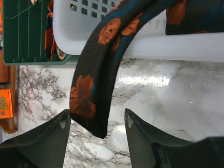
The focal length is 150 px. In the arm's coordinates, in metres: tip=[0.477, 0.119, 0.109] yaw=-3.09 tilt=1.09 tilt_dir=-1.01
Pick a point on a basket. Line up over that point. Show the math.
Basket: at (170, 45)
Spot straight below the gripper: (142, 106)
Offset right in the image ~ 0.077 m
Offset up in the image ~ 0.044 m
Image right, in the arm's axes = (cos(yaw), sin(yaw)) = (cos(-3.09), sin(-3.09)) = (-0.999, -0.052)
Image up, in the arm's axes = (-sin(yaw), cos(yaw)) = (0.052, -0.999)
Move = offset right * image right + offset up * image up = 0.077 * (-0.999, -0.052) + 0.044 * (0.052, -0.999) = (-0.075, -0.048) m
Goal = tip + move = (0.477, 0.119) + (-0.075, -0.048) = (0.402, 0.071) m
Length of the move = sqrt((-0.075)**2 + (-0.048)**2) = 0.089 m
Lined up before moving (within 0.02 m)? 0.089 >= 0.02, so no
